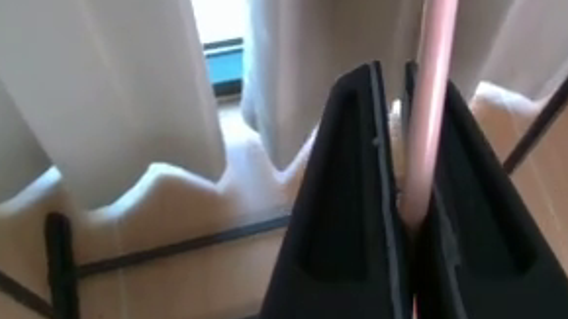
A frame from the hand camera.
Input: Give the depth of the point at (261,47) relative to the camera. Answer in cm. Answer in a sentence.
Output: In this image, the depth of the point at (261,47) is roughly 88.2 centimetres.
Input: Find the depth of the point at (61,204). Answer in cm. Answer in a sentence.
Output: Along the camera's viewing axis, the point at (61,204) is 124.6 centimetres out.
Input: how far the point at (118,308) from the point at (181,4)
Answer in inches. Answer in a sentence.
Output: Going straight from the point at (118,308) to the point at (181,4) covers 24.7 inches.
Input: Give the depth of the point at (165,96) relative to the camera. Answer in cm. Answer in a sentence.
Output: From the viewpoint of this photo, the point at (165,96) is 95.5 centimetres away.
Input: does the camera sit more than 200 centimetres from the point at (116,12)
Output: no
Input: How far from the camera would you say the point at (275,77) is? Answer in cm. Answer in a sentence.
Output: Seen from the camera, the point at (275,77) lies at a depth of 93.4 centimetres.
